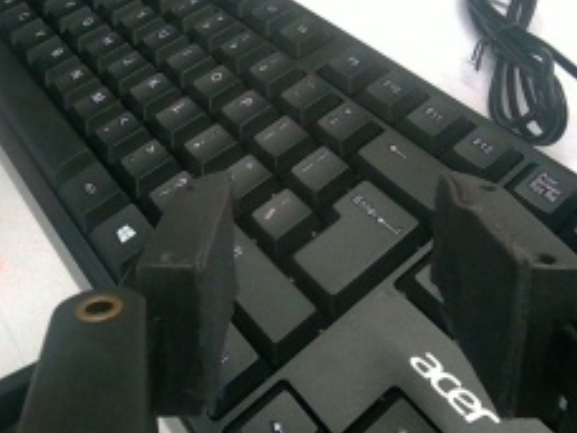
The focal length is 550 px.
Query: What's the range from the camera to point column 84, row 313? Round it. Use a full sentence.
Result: From where the picture was taken, point column 84, row 313 is about 7 centimetres away.
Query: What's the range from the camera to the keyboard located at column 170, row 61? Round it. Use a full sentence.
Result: From where the picture was taken, the keyboard located at column 170, row 61 is about 20 centimetres away.
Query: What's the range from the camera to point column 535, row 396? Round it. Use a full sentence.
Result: From where the picture was taken, point column 535, row 396 is about 8 centimetres away.
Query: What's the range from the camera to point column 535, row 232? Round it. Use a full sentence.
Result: From where the picture was taken, point column 535, row 232 is about 8 centimetres away.
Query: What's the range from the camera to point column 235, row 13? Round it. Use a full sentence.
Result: From where the picture was taken, point column 235, row 13 is about 23 centimetres away.
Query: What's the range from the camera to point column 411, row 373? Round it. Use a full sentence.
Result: From where the picture was taken, point column 411, row 373 is about 13 centimetres away.
